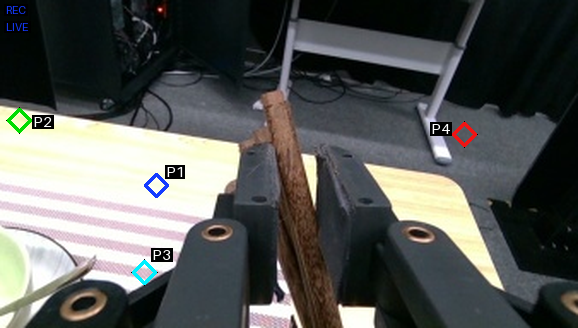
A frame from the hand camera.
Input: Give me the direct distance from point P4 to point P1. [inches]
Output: 68.7 inches
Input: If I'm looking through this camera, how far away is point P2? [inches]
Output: 17.5 inches
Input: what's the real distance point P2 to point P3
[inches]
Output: 11.6 inches
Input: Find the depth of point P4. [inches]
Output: 71.9 inches
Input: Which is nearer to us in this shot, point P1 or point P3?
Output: Point P3
